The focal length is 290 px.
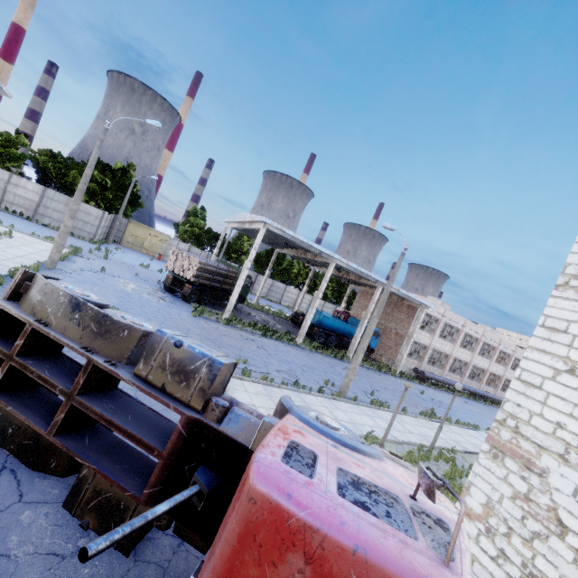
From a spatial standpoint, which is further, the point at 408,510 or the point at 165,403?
the point at 165,403

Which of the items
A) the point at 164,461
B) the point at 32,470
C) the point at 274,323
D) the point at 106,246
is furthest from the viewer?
the point at 106,246

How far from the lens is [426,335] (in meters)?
33.9

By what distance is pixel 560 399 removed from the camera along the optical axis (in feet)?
18.8

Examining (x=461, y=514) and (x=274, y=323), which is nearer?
(x=461, y=514)

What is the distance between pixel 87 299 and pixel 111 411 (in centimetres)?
248

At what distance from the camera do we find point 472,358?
38406 millimetres

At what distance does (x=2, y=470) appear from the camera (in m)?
4.77

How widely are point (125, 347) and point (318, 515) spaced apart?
14.8 ft

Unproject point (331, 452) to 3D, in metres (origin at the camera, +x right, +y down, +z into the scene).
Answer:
(0.49, 1.87, 3.30)

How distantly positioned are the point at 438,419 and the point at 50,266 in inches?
1013

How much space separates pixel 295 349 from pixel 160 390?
1802cm

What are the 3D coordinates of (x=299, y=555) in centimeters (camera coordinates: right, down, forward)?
(7, 188, 204)

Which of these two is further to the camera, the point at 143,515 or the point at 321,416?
the point at 321,416

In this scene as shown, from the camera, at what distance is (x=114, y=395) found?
5.39 meters

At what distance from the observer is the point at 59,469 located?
4945 millimetres

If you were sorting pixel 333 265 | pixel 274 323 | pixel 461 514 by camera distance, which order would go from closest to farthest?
1. pixel 461 514
2. pixel 333 265
3. pixel 274 323

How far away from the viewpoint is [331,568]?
200cm

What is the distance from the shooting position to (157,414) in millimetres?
5477

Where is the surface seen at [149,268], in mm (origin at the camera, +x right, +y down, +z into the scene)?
(-14945, -2176, 30953)

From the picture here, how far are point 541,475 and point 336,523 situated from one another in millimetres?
6020

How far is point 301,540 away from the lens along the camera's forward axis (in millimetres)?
2059

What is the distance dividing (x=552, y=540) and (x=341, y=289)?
187 feet
